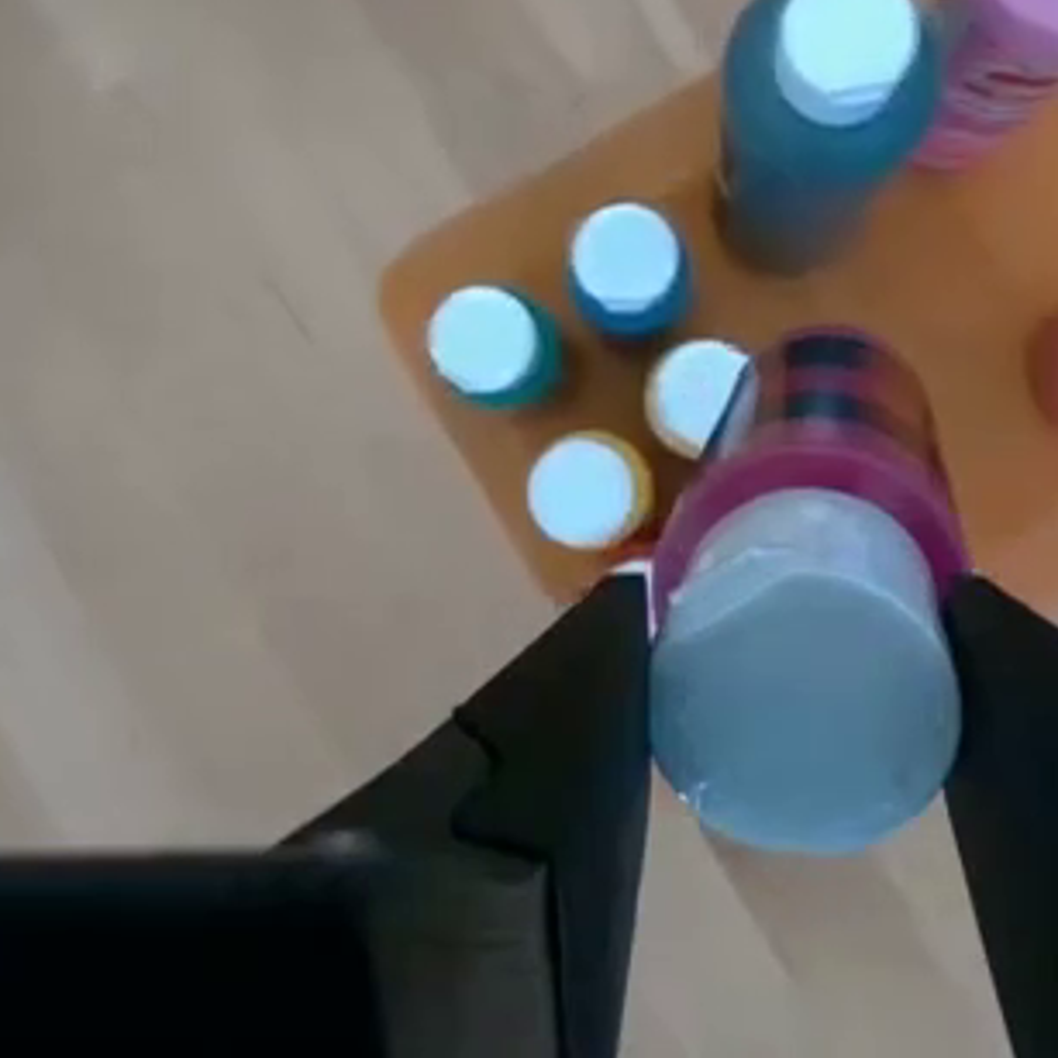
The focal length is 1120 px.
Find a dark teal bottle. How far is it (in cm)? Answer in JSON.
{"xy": [832, 63], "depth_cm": 22.6}
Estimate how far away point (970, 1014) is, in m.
0.384
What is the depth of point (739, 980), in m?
0.384
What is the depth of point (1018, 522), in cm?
38.7
